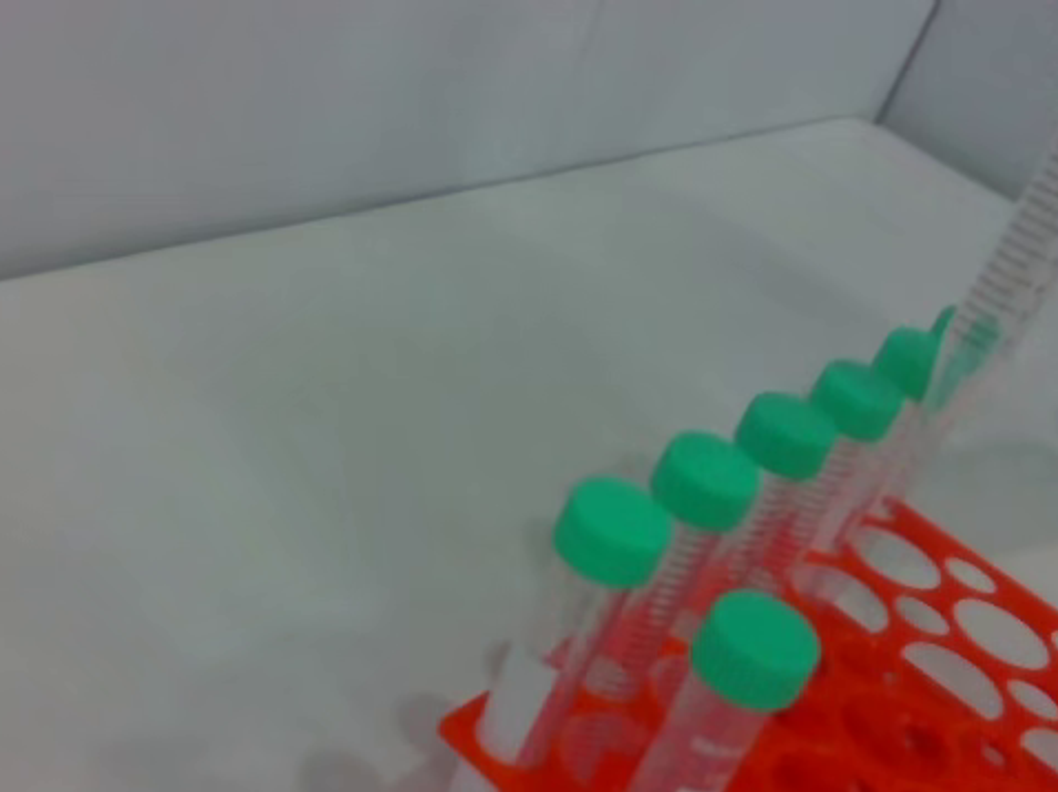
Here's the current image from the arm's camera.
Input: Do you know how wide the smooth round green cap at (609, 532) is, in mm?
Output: Approx. 19 millimetres.
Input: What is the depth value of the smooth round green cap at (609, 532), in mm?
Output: Approx. 239 millimetres.
